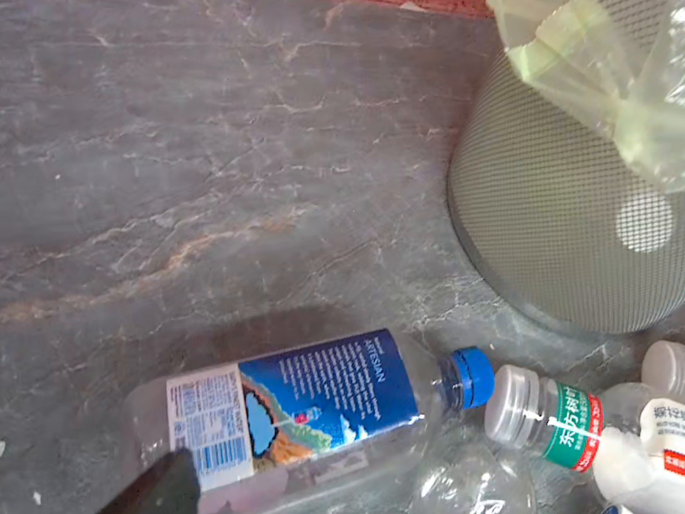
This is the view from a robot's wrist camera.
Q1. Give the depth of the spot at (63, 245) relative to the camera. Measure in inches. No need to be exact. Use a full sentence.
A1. The spot at (63, 245) lies at roughly 14 inches from the camera.

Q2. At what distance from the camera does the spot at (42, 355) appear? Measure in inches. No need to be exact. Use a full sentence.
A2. In camera coordinates, the spot at (42, 355) has a depth of 13 inches.

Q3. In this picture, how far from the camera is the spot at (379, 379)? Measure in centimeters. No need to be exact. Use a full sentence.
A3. The camera is separated from the spot at (379, 379) by 27 centimeters.

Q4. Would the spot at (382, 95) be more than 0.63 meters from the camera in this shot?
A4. no

